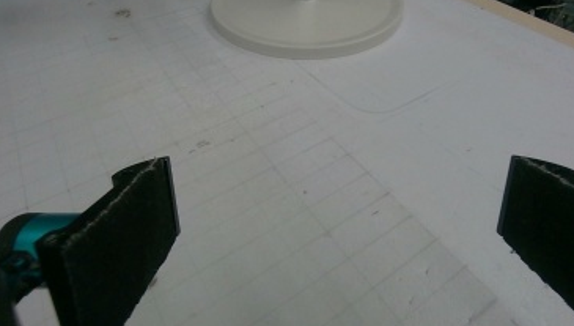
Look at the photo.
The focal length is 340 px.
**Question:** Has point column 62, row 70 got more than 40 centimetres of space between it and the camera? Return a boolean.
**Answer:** false

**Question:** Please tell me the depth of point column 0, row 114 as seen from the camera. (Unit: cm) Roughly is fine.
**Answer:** 28

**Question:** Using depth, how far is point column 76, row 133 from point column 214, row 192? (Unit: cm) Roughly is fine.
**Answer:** 13

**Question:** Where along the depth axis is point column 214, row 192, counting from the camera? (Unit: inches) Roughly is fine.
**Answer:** 8

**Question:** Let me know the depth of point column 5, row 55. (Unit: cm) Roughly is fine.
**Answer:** 33

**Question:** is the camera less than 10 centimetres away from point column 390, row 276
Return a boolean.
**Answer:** false

